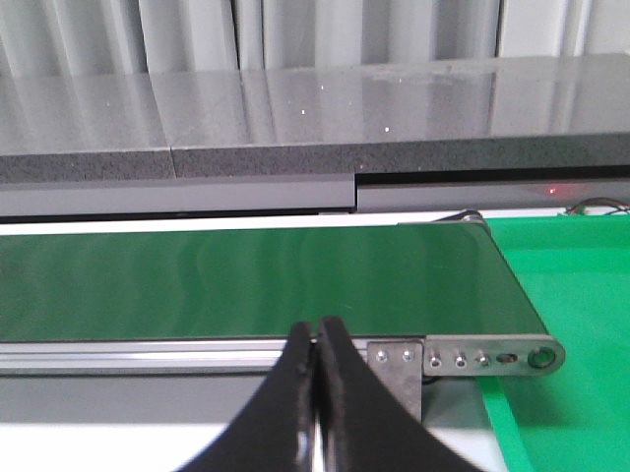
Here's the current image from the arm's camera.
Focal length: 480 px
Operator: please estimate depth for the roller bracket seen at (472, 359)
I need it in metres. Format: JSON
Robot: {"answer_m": 0.291}
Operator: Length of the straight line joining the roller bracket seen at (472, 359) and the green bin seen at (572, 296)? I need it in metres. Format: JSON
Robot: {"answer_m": 0.200}
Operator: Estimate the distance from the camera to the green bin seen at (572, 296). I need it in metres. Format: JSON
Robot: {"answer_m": 0.436}
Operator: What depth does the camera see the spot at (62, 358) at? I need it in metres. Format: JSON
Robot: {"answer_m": 0.309}
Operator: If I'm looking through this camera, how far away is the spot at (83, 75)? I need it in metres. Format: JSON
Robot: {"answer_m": 1.154}
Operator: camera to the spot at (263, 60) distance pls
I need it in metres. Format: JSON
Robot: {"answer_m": 1.171}
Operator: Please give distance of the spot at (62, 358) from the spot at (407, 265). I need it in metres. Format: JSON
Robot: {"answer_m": 0.243}
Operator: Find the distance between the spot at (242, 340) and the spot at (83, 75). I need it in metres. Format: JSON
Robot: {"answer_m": 1.075}
